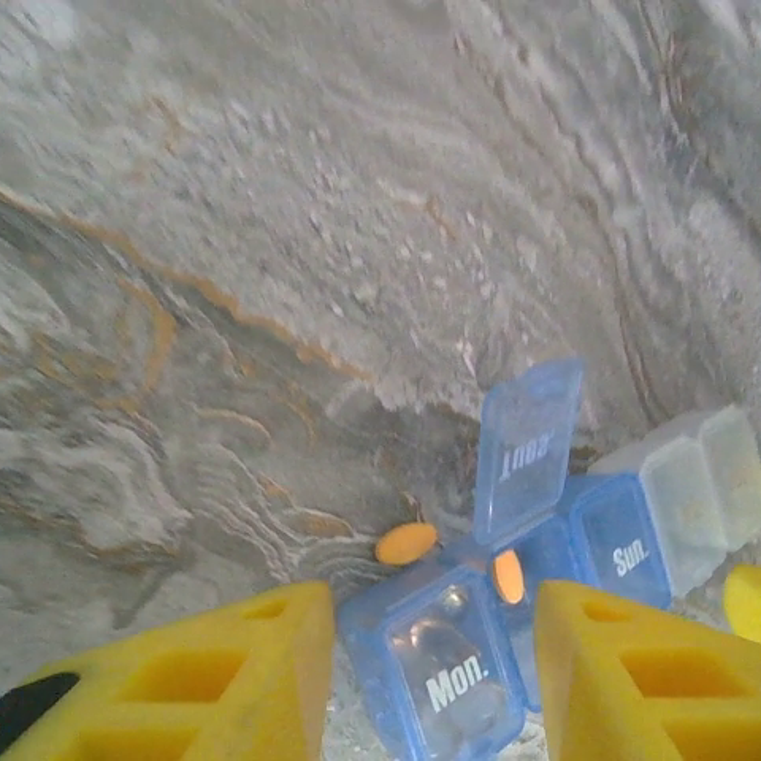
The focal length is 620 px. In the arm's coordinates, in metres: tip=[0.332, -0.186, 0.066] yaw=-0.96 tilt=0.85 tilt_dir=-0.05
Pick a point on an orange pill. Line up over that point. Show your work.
Orange pill: at (509, 574)
Spot straight below the gripper: (299, 580)
Gap right in the image: about 0.050 m
Gap up in the image: about -0.001 m
Image right, in the arm's axes = (cos(yaw), sin(yaw)) = (cos(-0.96), sin(-0.96)) = (0.574, -0.819)
Image up, in the arm's axes = (-sin(yaw), cos(yaw)) = (0.819, 0.574)
Move = gap right * image right + gap up * image up = 0.050 * (0.574, -0.819) + (-0.001) * (0.819, 0.574) = (0.028, -0.042) m
Goal = tip + move = (0.332, -0.186) + (0.028, -0.042) = (0.360, -0.228) m
Length of the move = sqrt(0.028^2 + (-0.042)^2) = 0.050 m
Lined up before the move (within 0.02 m)? 0.050 >= 0.02, so no
